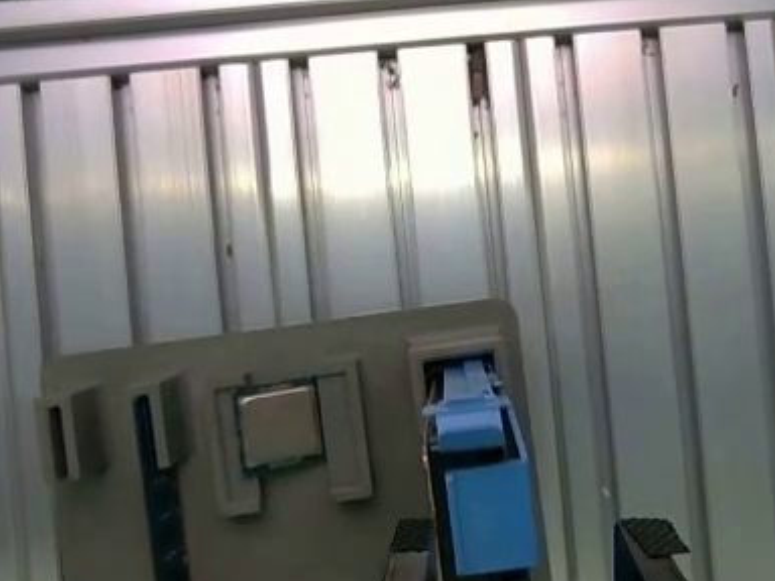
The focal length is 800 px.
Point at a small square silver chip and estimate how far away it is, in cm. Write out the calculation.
Pixel: (283, 424)
Edge pixels: (274, 387), (284, 465)
Size in the image = √((284 − 274)² + (465 − 387)²) = 79 px
True size ≈ 3.3 cm
Depth = focal length × true size ÷ size in the image = 800 × 3.3 ÷ 79 = 33.4 cm
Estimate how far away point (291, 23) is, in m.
0.362
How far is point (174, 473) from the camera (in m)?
0.341
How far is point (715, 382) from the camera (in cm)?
36.3
